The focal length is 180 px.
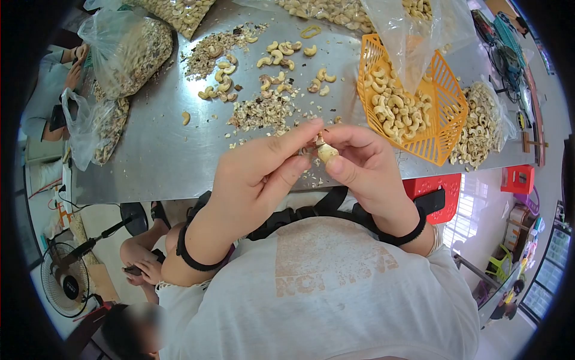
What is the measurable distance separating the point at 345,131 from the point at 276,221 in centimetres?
17.7

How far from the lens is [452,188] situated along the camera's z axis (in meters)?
0.553

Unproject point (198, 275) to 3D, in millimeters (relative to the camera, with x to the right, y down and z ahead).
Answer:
(-124, 121, 188)

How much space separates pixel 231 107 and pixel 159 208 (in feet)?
3.532

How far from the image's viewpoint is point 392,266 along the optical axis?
5.55 inches

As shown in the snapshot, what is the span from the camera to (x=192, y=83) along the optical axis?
271mm

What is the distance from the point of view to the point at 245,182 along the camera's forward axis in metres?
0.130

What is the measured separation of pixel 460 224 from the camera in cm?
543.1

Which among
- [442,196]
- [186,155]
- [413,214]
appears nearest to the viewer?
[413,214]

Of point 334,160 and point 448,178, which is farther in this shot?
point 448,178

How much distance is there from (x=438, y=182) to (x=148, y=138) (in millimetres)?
887

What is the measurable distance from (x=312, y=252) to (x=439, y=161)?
0.860 ft

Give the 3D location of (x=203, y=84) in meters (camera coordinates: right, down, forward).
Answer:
(-0.170, -0.176, 0.271)

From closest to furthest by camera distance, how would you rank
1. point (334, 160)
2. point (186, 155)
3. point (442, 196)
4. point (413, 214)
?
point (334, 160) < point (413, 214) < point (186, 155) < point (442, 196)

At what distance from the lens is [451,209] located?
22.43 inches

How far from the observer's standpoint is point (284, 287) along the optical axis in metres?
0.136

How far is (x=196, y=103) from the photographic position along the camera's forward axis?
276mm

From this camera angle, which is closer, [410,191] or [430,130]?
[430,130]

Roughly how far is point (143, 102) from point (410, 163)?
565mm

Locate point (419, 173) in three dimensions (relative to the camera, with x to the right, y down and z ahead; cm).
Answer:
(24.4, -1.4, 30.8)

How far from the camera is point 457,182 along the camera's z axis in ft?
1.812

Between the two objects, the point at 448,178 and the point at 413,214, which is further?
the point at 448,178

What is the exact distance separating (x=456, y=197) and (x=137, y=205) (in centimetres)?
184.3
